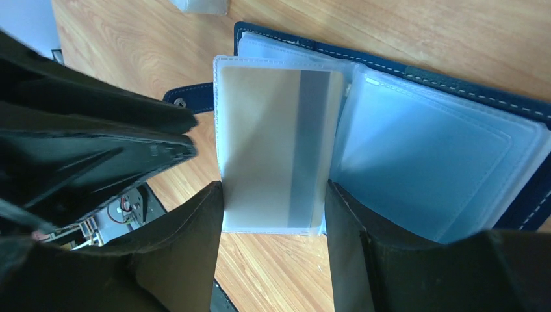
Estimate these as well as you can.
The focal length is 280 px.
Depth check: which is nearer the camera, the surface at 158,83 or the surface at 442,218? the surface at 442,218
please estimate depth for the surface at 389,114 11.2 cm.
For this image, determine the depth of the surface at 320,38. That's 13.1 cm.
